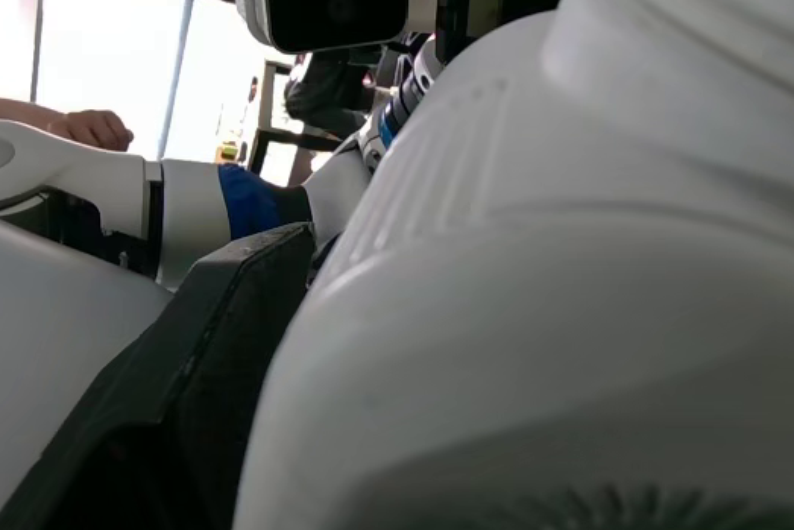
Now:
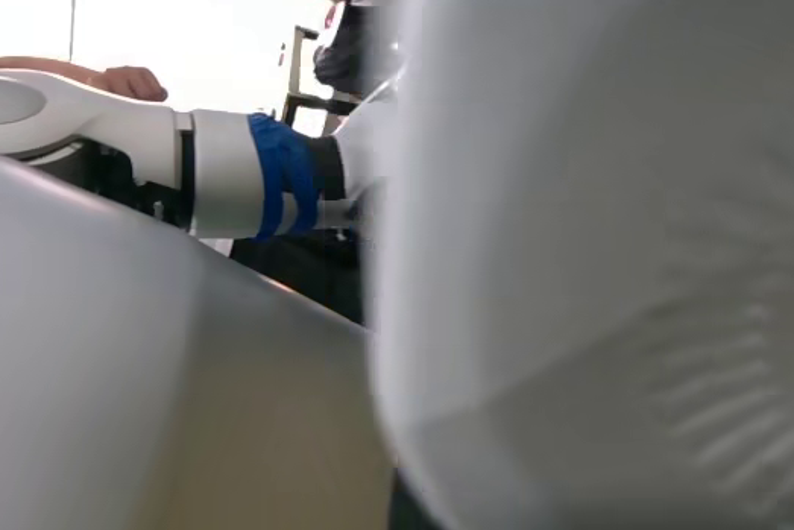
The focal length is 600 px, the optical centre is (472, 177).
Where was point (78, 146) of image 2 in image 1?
[45, 196]
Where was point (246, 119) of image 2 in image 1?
[217, 169]
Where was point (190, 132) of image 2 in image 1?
[159, 183]
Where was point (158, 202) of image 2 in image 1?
[124, 253]
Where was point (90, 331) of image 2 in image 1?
[56, 387]
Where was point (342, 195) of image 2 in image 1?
[308, 240]
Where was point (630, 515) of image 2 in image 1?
out of view
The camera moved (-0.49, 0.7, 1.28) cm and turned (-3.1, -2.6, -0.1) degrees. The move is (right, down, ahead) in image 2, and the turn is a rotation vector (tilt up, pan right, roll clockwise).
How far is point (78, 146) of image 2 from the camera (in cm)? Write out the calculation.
Same point in image 1: (45, 196)
Lens distortion: small
Without the rotation = (45, 196) rotated by (3.1, 2.6, 0.1) degrees = (85, 163)
Shift in y = 163 − 146 = 17 px
Pixels from centre = 163 − 177 = -14 px
Depth = (focal length × move down − pixels from centre × move ahead) ÷ shift = (600 × 0.7 − (-14) × 1.28) ÷ 17 = (420 − (-17.92)) ÷ 17 = 437.92 ÷ 17 = 25.8 cm
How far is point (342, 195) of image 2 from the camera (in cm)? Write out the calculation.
Same point in image 1: (308, 240)
Lens distortion: small
Without the rotation = (308, 240) rotated by (3.1, 2.6, 0.1) degrees = (337, 207)
Shift in y = 207 − 195 = 12 px
Pixels from centre = 207 − 177 = 30 px
Depth = (focal length × move down − pixels from centre × move ahead) ÷ shift = (600 × 0.7 − 30 × 1.28) ÷ 12 = (420 − 38.4) ÷ 12 = 381.6 ÷ 12 = 31.8 cm
